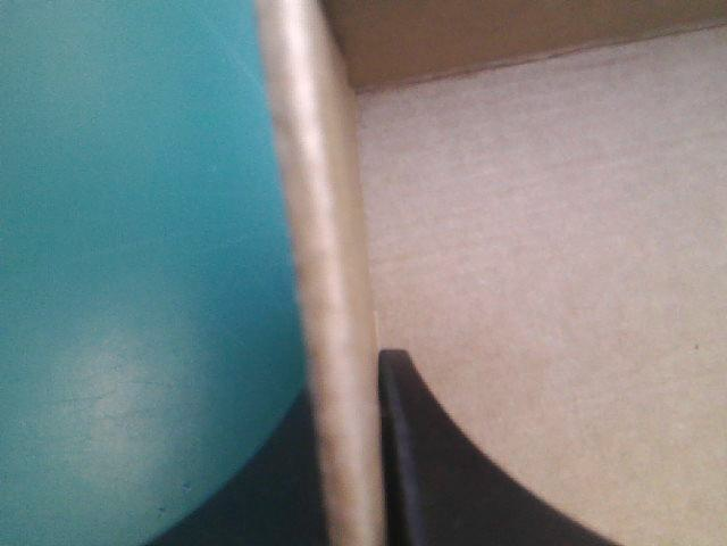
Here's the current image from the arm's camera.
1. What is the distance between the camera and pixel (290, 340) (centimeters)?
approximately 23.3 cm
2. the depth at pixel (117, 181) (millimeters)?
approximately 236 mm
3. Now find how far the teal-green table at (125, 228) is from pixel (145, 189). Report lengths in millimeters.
approximately 18 mm
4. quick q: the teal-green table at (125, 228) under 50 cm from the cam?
yes
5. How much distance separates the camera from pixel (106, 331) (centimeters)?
approximately 23.5 cm
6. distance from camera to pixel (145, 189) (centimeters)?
approximately 23.6 cm
